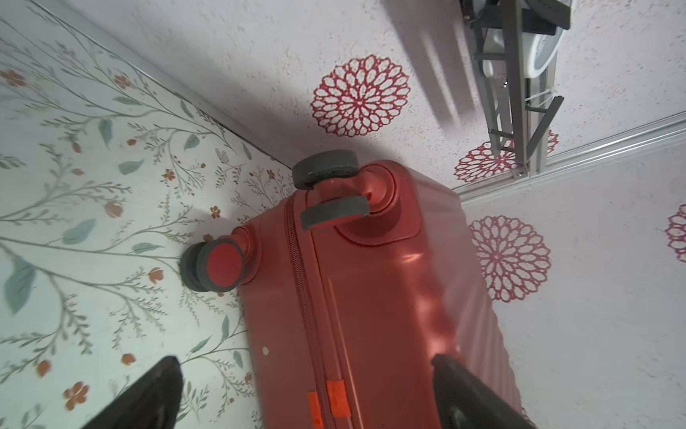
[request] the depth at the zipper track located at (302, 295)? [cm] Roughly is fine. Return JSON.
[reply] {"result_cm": 26}
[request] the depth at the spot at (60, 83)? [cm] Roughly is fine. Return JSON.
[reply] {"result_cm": 22}
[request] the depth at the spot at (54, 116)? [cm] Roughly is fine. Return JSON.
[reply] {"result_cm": 21}
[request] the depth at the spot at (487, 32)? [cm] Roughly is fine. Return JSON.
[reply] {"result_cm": 26}
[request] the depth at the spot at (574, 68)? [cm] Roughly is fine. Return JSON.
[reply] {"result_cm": 46}
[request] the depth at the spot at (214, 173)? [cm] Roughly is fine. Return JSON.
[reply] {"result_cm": 34}
